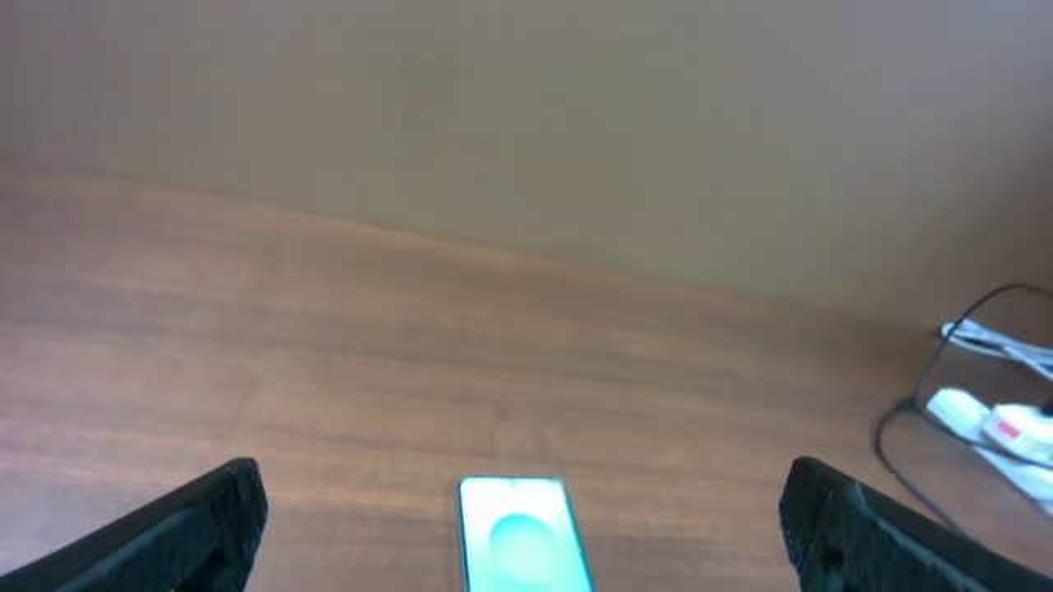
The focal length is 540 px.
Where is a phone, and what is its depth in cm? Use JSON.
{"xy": [520, 543], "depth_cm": 30.0}
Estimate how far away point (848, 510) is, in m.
0.08
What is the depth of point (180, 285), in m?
0.42
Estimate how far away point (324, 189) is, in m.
0.58
